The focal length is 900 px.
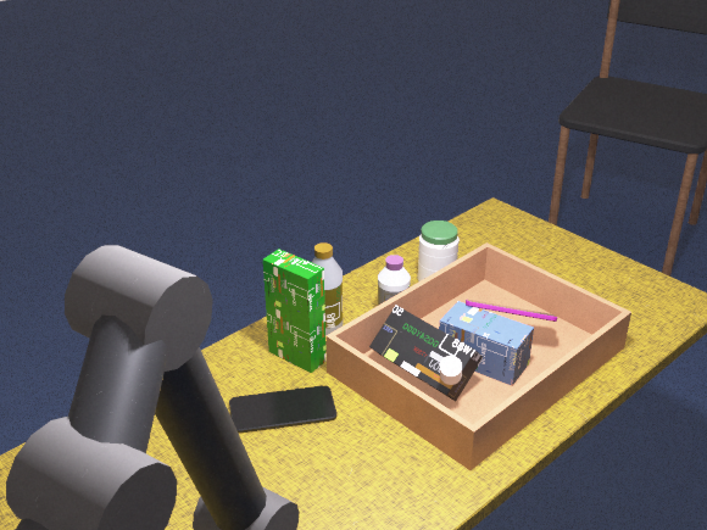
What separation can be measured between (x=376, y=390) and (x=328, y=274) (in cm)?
21.9

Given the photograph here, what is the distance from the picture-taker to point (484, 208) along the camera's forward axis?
1.907 meters

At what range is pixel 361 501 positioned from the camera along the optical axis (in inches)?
48.48

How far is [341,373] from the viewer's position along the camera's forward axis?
1427 mm

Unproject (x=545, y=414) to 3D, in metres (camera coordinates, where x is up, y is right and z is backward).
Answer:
(-0.228, 0.292, -1.376)

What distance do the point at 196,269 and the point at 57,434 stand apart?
2.257 metres

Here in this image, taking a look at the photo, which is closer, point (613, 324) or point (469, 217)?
point (613, 324)

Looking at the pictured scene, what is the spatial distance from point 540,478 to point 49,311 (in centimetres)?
151.3

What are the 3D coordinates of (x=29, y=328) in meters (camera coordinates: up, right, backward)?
(-0.186, -0.948, -2.625)

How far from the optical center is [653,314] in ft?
5.216

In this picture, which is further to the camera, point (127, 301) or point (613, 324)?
point (613, 324)

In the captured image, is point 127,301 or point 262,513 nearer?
point 127,301

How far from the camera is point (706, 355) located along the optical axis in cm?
251.8

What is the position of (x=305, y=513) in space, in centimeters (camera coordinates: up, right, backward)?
(-33.5, -6.5, -121.4)

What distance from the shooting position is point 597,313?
4.955ft

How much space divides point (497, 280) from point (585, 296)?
0.188 meters

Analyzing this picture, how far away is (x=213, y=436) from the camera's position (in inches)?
33.62

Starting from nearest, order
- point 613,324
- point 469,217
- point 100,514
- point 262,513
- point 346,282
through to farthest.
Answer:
point 100,514 < point 262,513 < point 613,324 < point 346,282 < point 469,217

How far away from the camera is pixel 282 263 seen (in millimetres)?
1391

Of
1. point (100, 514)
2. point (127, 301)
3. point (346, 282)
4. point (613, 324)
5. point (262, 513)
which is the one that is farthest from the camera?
point (346, 282)

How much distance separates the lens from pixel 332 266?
1485mm

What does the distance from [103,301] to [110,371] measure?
6.5 cm

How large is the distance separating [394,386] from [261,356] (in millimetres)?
268
